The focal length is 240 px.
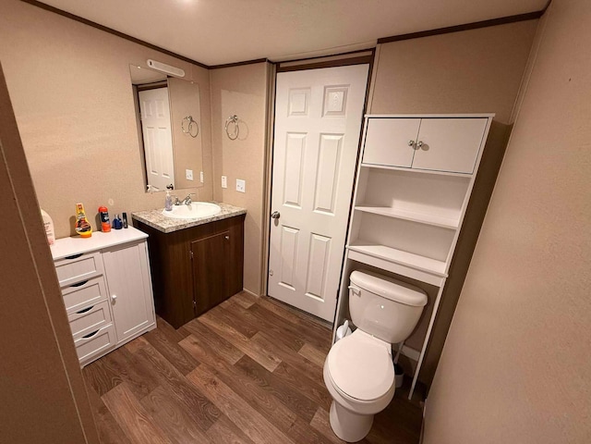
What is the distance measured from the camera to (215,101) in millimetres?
2252

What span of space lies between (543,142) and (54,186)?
241 centimetres

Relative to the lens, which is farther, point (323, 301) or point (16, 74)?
point (323, 301)

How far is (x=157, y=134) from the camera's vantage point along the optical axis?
199cm

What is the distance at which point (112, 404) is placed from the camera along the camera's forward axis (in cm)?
139

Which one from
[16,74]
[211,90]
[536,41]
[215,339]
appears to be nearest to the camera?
[536,41]

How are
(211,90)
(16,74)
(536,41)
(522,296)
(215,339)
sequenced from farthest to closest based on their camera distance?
(211,90) > (215,339) > (16,74) > (536,41) > (522,296)

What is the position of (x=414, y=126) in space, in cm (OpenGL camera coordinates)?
(64, 51, -128)

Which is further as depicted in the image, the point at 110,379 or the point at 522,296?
the point at 110,379

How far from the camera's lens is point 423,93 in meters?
1.36

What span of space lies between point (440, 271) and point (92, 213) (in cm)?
233

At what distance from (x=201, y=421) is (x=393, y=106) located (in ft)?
7.07

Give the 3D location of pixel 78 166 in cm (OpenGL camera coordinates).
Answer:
(-145, 37, -160)

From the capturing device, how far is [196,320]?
6.84 ft

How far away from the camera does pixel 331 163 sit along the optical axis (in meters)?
1.83

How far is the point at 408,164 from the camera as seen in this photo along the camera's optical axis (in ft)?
4.33

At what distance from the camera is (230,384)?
156 centimetres

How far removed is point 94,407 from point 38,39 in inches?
82.8

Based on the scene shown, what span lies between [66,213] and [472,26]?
262cm

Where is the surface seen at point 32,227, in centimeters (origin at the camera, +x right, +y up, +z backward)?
(-42, -1, -38)

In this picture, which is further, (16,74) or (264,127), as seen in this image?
(264,127)

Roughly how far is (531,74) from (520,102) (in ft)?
0.36

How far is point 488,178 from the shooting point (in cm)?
127
